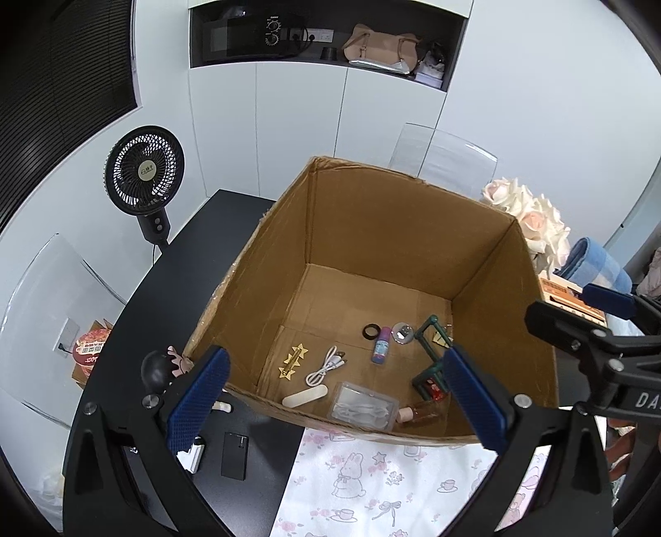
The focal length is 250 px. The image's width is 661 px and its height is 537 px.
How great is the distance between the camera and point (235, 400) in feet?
0.999

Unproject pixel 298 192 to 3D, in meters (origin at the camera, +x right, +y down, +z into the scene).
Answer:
(-0.047, -0.098, 0.297)

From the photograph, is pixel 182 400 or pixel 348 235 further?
pixel 348 235

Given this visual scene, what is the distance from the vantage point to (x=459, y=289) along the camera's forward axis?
16.35 inches

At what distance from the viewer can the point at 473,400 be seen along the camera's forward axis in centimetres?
7.8

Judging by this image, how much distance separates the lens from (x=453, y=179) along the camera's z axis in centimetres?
101.6

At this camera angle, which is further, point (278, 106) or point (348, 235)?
point (278, 106)

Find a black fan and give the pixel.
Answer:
(145,173)

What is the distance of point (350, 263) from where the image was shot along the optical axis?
0.432 metres

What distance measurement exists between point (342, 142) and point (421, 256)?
938 millimetres

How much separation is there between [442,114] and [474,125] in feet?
0.510

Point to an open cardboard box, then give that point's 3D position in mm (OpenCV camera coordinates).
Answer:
[255,297], at (-86, 26, 259)

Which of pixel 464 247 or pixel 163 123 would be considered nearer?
pixel 464 247

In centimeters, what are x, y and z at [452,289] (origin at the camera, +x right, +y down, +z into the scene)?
(20.6, 3.0, 41.7)

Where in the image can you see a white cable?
(326, 370)

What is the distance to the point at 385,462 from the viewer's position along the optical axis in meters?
0.277

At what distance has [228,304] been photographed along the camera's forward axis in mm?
188

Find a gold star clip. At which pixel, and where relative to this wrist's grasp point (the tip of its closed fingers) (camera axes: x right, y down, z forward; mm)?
(293, 359), offset (-61, 87, 206)

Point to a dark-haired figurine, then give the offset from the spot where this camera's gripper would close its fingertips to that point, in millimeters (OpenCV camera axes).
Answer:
(163, 367), offset (-195, 72, 92)

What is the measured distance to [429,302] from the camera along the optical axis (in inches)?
17.08

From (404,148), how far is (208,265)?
807mm

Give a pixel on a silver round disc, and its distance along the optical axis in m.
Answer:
(403, 333), 0.391 m

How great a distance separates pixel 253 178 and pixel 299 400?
1.353 meters
